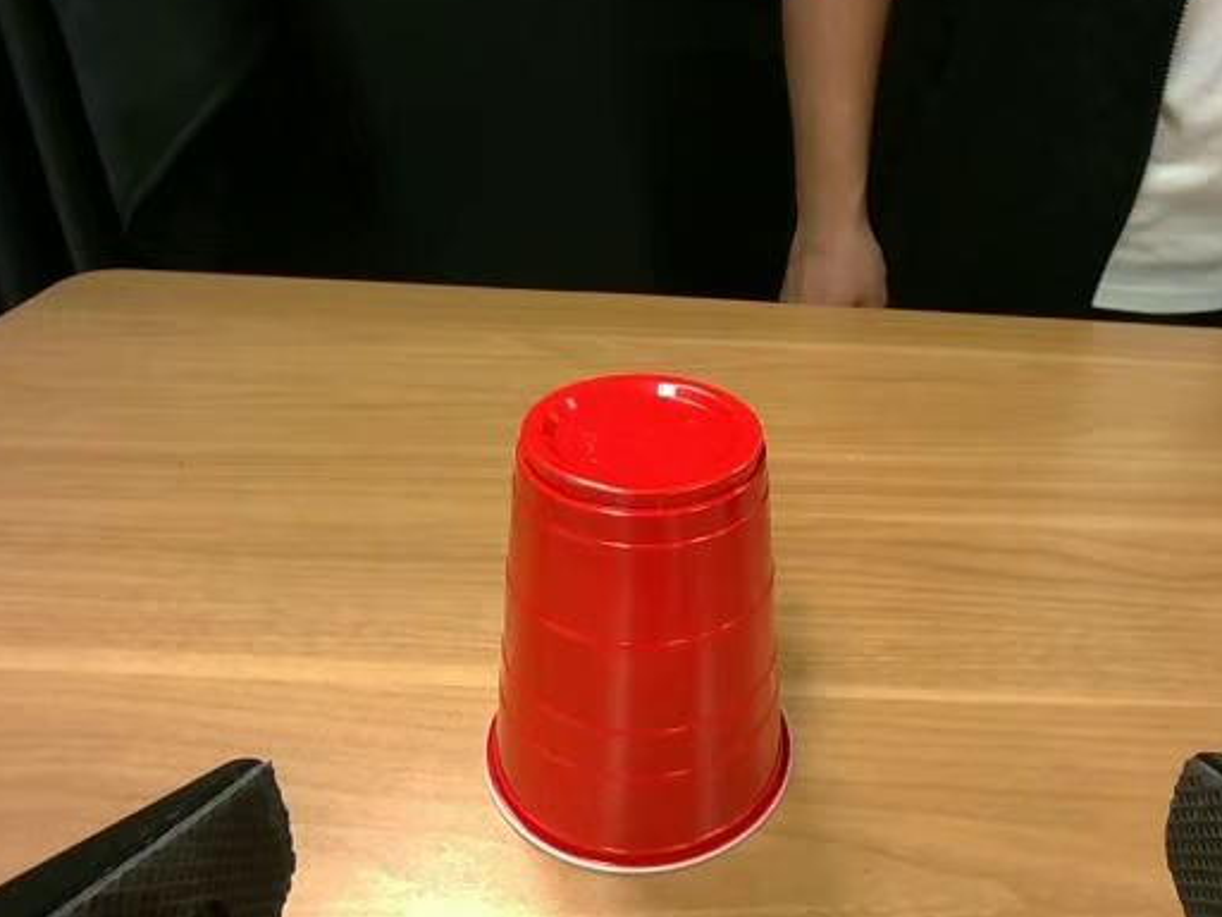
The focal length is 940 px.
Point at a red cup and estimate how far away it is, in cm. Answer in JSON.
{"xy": [640, 743], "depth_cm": 24.2}
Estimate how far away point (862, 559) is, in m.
0.387
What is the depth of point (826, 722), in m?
0.310
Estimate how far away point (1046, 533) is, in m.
0.410
